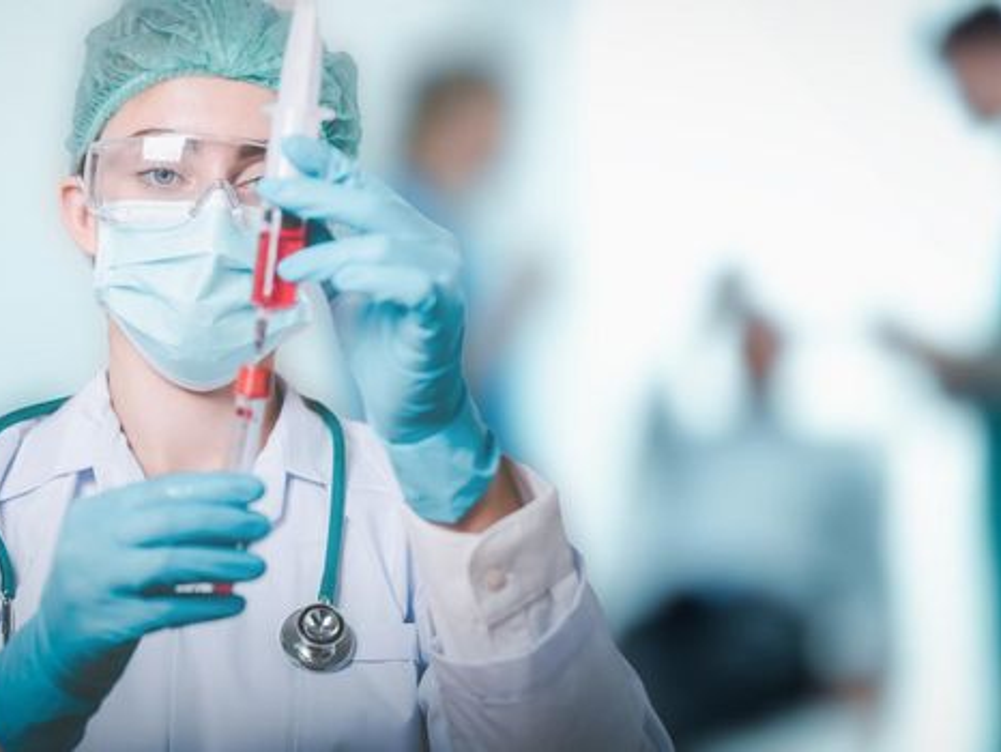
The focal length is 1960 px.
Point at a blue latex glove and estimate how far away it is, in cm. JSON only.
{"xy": [396, 323], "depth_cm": 116.3}
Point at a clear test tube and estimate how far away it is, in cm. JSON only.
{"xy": [241, 445], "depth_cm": 116.0}
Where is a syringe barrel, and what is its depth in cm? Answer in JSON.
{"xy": [271, 256], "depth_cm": 113.7}
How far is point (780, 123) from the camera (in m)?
1.686
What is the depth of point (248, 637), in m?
1.301
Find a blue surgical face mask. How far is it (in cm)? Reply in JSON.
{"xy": [187, 293], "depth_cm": 122.8}
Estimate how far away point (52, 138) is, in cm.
145.9
